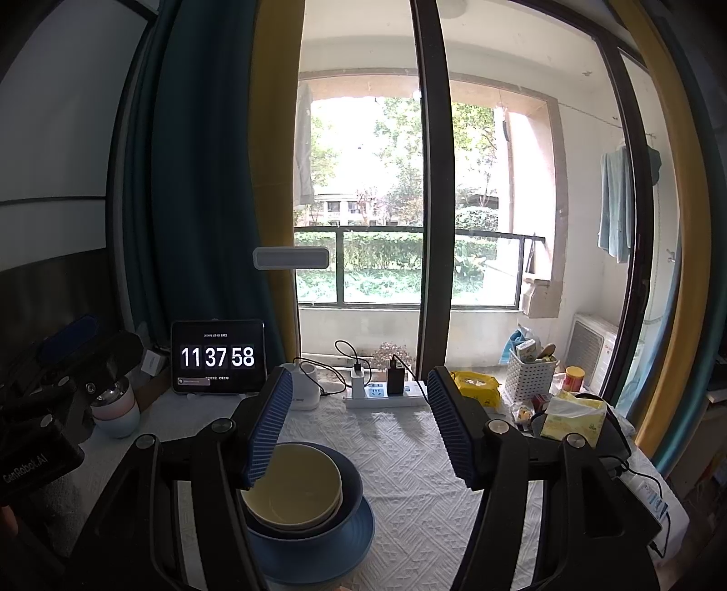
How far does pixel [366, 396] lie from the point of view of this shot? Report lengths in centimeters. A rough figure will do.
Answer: 60
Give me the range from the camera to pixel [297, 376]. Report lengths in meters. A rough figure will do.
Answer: 0.60
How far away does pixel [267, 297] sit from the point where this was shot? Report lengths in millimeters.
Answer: 613
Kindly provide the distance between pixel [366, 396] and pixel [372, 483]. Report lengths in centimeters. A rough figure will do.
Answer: 23
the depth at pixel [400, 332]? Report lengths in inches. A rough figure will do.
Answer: 32
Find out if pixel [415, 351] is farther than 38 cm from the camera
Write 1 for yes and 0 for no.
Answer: 1
